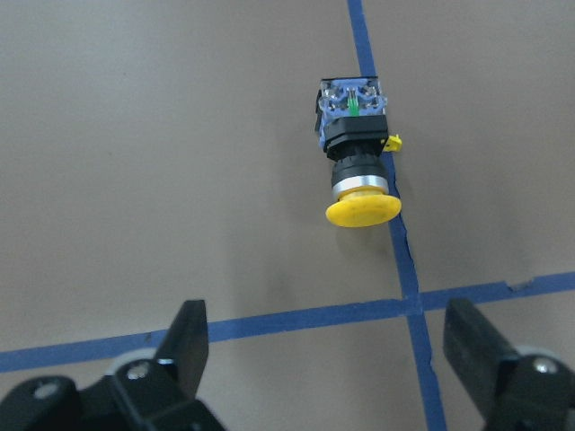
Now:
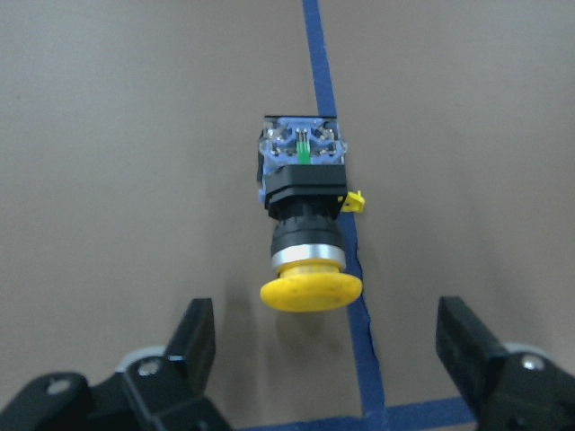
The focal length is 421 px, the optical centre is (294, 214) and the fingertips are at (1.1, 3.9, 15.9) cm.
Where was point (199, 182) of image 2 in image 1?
[271, 134]
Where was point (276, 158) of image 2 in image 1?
[332, 112]
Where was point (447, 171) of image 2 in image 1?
[469, 114]
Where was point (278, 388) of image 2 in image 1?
[338, 280]
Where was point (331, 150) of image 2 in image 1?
[374, 103]
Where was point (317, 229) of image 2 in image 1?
[366, 164]
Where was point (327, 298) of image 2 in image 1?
[376, 214]
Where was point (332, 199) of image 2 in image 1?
[377, 142]
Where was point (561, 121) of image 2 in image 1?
[569, 65]
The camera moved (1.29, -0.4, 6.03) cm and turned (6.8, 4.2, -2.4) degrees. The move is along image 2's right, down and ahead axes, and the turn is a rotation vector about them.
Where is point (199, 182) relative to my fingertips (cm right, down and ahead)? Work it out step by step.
In image 1: (271, 134)
Lens distortion: small
Corrected for the turn = (271, 134) rotated by (-6.8, -4.2, 2.4) degrees = (243, 183)
Shift in x = 243 - 199 = 44 px
Pixels from centre = 243 - 294 = -51 px
Depth = (focal length * move right - pixels from centre * move ahead) / shift = (421 * 1.29 - (-51) * 6.03) / 44 = (543.09 - (-307.53)) / 44 = 850.62 / 44 = 19.3 cm
Right of the camera = (x - centre x) * depth / focal length = (199 - 294) * 19.3 / 421 = -4.4 cm
Down from the camera = (y - centre y) * depth / focal length = (182 - 214) * 19.3 / 421 = -1.5 cm
From the fingertips = (right, down, depth) - fingertips = (-4.4, -1.5, 19.3) - (1.1, 3.9, 15.9) = (-5.5, -5.4, 3.4) cm
Between the fingers? no
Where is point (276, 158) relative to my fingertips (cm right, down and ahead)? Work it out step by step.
In image 1: (332, 112)
Lens distortion: small
Corrected for the turn = (332, 112) rotated by (-6.8, -4.2, 2.4) degrees = (304, 165)
Shift in x = 304 - 276 = 28 px
Pixels from centre = 304 - 294 = 10 px
Depth = (focal length * move right - pixels from centre * move ahead) / shift = (421 * 1.29 - 10 * 6.03) / 28 = (543.09 - 60.3) / 28 = 482.79 / 28 = 17.2 cm
Right of the camera = (x - centre x) * depth / focal length = (276 - 294) * 17.2 / 421 = -0.7 cm
Down from the camera = (y - centre y) * depth / focal length = (158 - 214) * 17.2 / 421 = -2.3 cm
From the fingertips = (right, down, depth) - fingertips = (-0.7, -2.3, 17.2) - (1.1, 3.9, 15.9) = (-1.8, -6.2, 1.3) cm
Between the fingers? no
